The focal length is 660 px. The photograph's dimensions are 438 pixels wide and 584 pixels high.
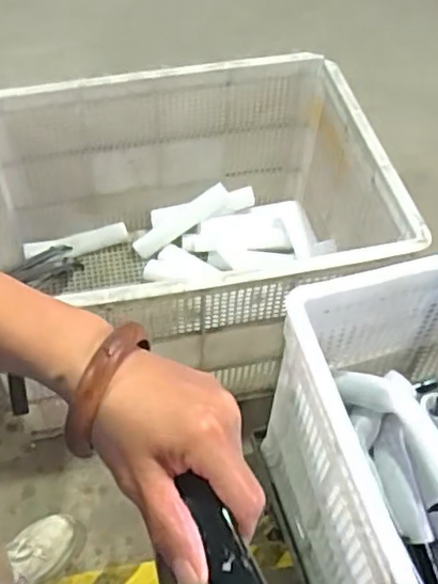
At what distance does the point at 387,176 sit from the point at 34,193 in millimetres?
881

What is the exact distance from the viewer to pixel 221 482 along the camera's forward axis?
1.124ft

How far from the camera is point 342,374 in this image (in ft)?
3.69

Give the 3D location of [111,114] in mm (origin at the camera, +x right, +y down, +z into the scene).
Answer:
(-253, -420, 1510)

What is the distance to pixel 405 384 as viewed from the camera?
1.12 metres

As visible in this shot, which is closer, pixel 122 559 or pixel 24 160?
pixel 122 559

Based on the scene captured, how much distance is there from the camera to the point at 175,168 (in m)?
1.66

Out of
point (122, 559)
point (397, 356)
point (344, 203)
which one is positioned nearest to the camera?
point (397, 356)

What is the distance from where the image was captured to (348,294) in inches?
39.02

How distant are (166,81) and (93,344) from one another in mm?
1188

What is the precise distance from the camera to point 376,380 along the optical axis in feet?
3.61

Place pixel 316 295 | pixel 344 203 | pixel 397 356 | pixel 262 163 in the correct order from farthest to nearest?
pixel 262 163 → pixel 344 203 → pixel 397 356 → pixel 316 295

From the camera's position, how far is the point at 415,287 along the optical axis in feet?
3.35

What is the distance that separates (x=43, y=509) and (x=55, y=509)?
27mm

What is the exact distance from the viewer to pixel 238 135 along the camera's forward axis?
162.6cm

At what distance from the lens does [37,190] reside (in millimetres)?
1664

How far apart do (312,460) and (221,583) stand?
0.75m

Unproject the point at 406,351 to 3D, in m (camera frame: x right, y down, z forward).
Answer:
(0.331, 0.101, 1.220)

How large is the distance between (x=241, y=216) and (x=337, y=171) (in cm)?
34.6

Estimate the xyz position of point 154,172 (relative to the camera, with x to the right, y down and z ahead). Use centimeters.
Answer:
(-16.7, -31.0, 166.3)

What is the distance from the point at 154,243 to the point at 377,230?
0.62 meters

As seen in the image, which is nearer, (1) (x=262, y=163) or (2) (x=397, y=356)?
(2) (x=397, y=356)

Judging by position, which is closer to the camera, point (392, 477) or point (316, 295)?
point (316, 295)
